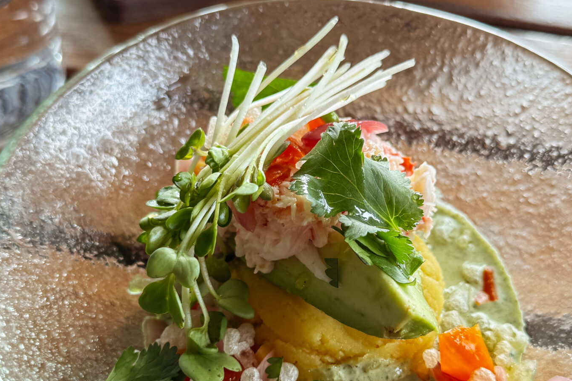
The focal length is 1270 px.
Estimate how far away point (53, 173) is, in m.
0.449
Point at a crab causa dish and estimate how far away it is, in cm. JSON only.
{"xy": [324, 291], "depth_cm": 41.3}
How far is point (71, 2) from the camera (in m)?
0.597
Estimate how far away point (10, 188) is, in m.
0.434
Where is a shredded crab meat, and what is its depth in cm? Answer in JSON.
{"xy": [302, 225], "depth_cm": 40.8}
